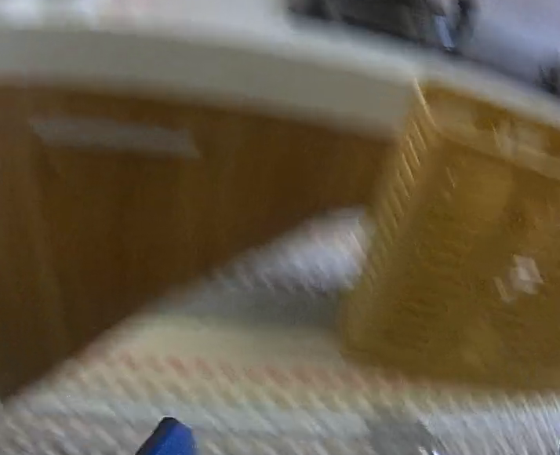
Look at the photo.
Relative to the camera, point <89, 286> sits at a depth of 476 mm.
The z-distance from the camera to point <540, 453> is 235 mm.
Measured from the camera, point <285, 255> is 338 mm away.
